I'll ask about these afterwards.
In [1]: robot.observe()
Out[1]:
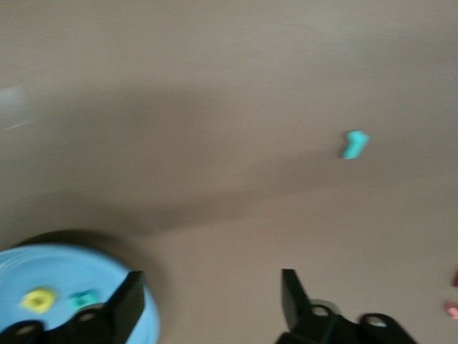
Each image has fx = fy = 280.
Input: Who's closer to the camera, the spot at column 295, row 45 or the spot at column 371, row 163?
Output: the spot at column 295, row 45
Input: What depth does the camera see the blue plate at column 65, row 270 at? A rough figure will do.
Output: 28 centimetres
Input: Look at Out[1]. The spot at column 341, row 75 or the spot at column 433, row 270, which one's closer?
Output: the spot at column 341, row 75
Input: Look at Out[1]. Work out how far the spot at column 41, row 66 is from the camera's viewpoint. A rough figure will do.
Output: 22 centimetres
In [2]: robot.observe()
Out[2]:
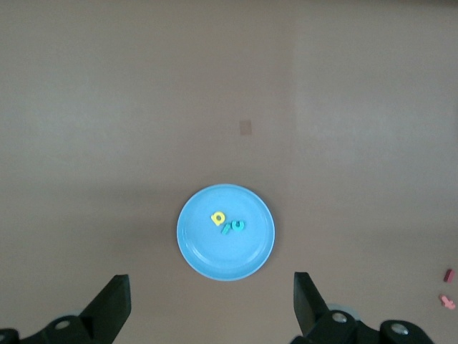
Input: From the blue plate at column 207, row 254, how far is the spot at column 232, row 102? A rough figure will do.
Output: 32 centimetres
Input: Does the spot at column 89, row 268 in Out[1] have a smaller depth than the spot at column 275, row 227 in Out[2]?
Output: yes
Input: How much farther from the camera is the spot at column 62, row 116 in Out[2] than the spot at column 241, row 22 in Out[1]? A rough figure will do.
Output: 36 centimetres
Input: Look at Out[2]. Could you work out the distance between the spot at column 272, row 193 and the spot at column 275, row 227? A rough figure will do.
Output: 7 centimetres
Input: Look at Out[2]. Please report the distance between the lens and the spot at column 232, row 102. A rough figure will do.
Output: 56 centimetres
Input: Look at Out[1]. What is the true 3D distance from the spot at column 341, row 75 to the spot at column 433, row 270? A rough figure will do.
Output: 27 centimetres
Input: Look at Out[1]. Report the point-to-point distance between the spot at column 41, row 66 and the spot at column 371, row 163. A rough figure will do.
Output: 31 centimetres
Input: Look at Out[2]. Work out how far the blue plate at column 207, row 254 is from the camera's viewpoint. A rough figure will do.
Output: 58 centimetres
